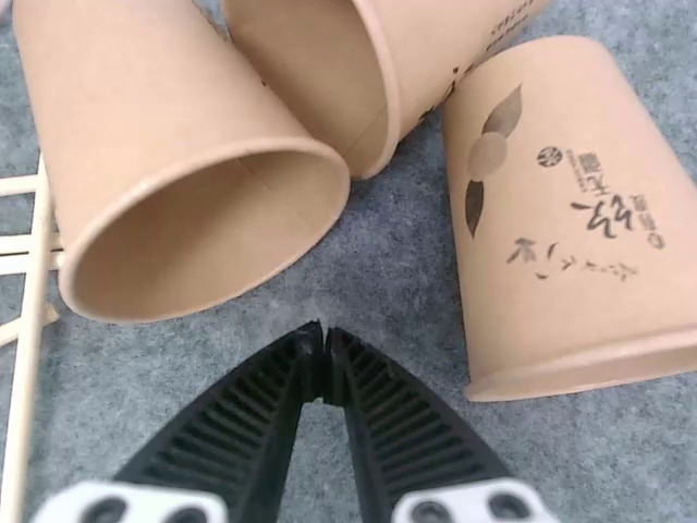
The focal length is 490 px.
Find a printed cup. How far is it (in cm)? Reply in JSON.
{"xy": [555, 218], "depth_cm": 10.9}
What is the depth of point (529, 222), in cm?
11.2
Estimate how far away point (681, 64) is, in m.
0.193
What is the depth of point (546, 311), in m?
0.103
